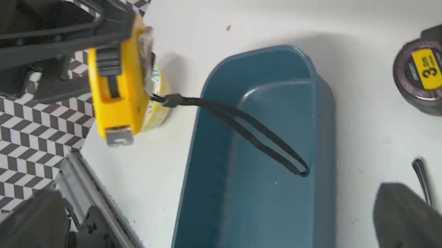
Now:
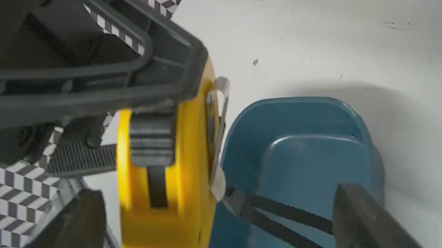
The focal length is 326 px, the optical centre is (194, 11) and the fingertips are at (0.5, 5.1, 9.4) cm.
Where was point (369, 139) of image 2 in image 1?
[317, 75]
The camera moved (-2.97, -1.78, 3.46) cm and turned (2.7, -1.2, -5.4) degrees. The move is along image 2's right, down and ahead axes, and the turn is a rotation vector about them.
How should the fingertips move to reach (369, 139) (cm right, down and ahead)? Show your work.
Match in image 1: (317, 75)
Lens distortion: small
With the camera's turn undone = (317, 75) rotated by (-2.7, 1.2, 5.4) degrees = (319, 104)
Parallax in x = 319 - 369 = -50 px
Pixels from centre = 319 - 194 = 125 px
Depth = (focal length * move right - pixels from centre * move ahead) / parallax = (326 * (-2.97) - 125 * 3.46) / (-50) = (-968.22 - 432.5) / (-50) = -1400.72 / (-50) = 28.0 cm
Right of the camera: about 15.0 cm
Down from the camera: about 10.3 cm
From the fingertips = (right, down, depth) - fingertips = (15.0, 10.3, 28.0) - (0.5, 5.1, 9.4) = (14.5, 5.2, 18.6) cm
Between the fingers? no
